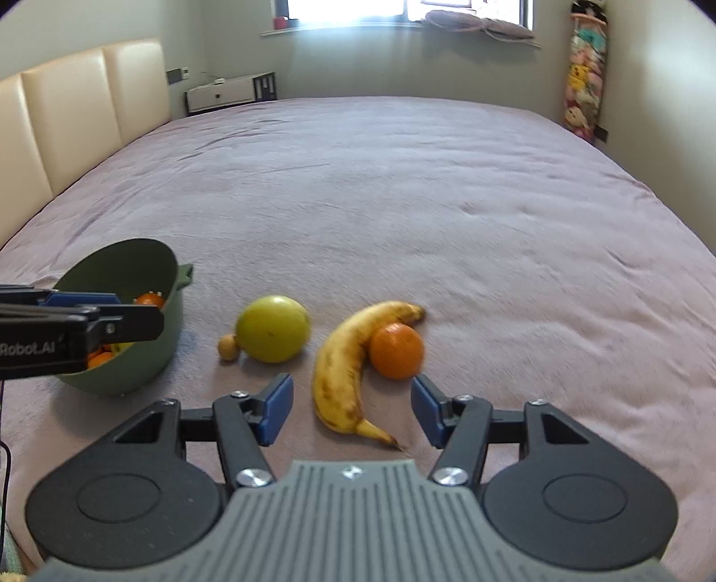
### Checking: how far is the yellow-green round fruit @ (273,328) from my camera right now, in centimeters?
approx. 28.4 centimeters

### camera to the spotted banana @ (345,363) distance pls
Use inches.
approx. 10.8 inches

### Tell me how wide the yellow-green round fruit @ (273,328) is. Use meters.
approx. 0.064 meters

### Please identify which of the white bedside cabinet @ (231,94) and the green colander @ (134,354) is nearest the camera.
the green colander

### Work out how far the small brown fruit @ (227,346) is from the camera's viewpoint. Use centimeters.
approx. 30.9 centimeters

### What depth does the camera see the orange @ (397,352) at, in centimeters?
approx. 27.4 centimeters

